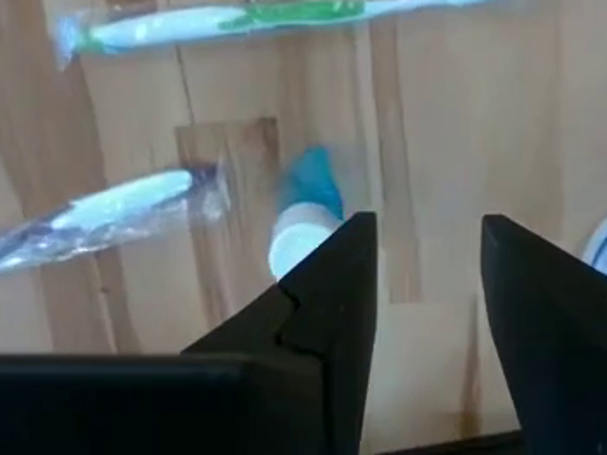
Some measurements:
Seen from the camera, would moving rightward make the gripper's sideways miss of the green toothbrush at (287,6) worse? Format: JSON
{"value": "yes"}

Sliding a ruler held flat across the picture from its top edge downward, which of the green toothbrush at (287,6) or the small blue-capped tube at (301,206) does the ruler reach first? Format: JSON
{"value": "the green toothbrush"}

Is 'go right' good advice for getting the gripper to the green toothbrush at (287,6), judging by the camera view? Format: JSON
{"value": "no"}

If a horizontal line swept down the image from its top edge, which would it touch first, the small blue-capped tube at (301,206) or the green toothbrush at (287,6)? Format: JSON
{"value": "the green toothbrush"}

